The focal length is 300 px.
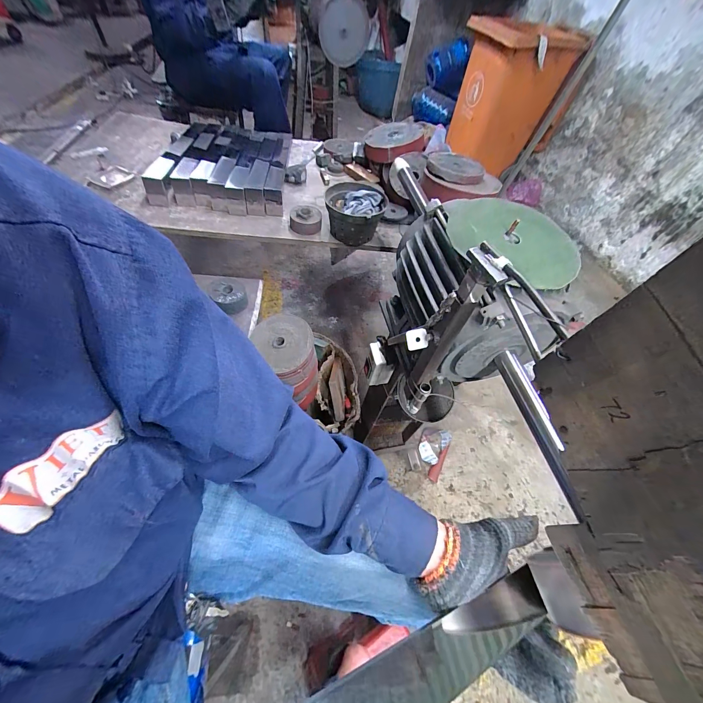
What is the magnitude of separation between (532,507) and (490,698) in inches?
23.08

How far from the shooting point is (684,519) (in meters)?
0.18

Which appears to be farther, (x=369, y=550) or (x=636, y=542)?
(x=369, y=550)

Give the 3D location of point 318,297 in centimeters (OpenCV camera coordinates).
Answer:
(-18.0, -29.6, 165.4)

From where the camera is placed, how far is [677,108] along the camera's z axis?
1.67 meters

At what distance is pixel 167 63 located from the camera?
1415 millimetres

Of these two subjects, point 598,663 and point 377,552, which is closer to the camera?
point 377,552

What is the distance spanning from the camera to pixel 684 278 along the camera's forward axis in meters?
0.17

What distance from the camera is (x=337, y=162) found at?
3.778 feet

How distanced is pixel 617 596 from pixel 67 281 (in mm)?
415

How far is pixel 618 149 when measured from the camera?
6.498ft

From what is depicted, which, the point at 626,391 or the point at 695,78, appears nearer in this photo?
the point at 626,391

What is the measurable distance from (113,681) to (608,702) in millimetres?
1385

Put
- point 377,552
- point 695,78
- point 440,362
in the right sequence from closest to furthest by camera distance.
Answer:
point 377,552, point 440,362, point 695,78

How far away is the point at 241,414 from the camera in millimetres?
278

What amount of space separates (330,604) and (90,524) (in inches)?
11.33

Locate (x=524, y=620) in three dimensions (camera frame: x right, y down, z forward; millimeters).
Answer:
(203, 315, 351)

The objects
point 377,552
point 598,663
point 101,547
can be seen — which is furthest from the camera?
point 598,663

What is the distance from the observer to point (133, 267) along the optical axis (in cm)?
18.3

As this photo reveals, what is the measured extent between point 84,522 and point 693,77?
289.9 cm

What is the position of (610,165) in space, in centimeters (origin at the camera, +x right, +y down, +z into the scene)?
(177.2, -127.0, 204.8)

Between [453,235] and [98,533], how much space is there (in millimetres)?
489

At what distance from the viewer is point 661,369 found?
7.38 inches
